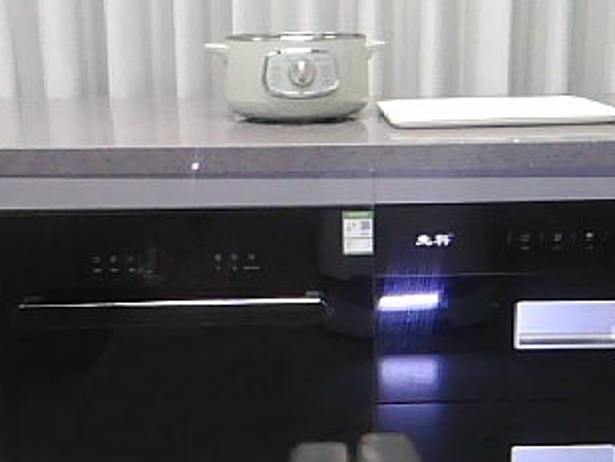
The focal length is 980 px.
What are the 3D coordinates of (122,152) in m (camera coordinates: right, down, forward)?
(-0.261, -0.111, 1.412)

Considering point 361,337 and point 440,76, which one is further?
point 440,76

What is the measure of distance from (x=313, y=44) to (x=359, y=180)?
27.0cm

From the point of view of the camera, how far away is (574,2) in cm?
199.6

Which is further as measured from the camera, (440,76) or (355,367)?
(440,76)

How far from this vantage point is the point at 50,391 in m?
1.491

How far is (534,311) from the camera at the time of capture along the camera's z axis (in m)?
1.474

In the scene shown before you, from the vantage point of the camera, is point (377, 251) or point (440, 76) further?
point (440, 76)

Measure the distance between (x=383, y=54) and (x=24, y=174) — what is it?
2.859 ft

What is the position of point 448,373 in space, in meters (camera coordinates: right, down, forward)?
(0.216, 0.218, 1.498)

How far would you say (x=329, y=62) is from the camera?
1.576 meters

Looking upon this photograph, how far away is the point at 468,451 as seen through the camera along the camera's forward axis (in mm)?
1532

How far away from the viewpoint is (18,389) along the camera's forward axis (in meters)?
1.489

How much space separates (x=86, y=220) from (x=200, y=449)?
393 millimetres

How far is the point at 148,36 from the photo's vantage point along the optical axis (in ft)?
6.766

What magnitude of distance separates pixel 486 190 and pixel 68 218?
0.603 meters

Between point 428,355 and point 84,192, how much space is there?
562mm

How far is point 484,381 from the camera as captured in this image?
4.930ft

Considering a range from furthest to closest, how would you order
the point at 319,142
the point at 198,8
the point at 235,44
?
the point at 198,8 → the point at 235,44 → the point at 319,142

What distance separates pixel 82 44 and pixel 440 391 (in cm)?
107.7

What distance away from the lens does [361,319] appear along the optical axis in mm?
1475

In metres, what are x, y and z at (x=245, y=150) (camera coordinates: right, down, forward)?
(-0.087, -0.114, 1.408)

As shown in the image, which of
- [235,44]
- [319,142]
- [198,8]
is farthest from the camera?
[198,8]
